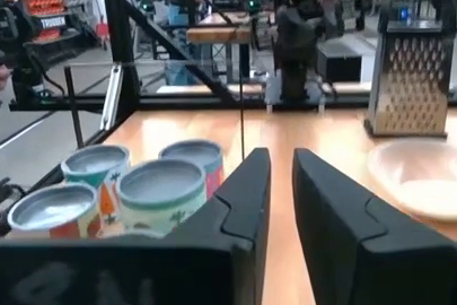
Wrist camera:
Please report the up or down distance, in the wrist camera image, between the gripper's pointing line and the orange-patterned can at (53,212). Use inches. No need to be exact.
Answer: Go 5 inches down.
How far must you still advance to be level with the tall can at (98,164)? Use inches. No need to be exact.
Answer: That'd be 9 inches.
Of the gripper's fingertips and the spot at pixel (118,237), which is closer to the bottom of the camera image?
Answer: The spot at pixel (118,237) is closer to the bottom edge than the gripper's fingertips.
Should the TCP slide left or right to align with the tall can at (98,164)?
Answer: Looks like left.
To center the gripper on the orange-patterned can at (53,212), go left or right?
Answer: Easy: left.
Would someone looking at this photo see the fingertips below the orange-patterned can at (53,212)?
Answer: No.
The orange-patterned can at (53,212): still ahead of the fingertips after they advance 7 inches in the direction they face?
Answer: no
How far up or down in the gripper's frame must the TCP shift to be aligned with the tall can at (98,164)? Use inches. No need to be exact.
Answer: It's 5 inches down.
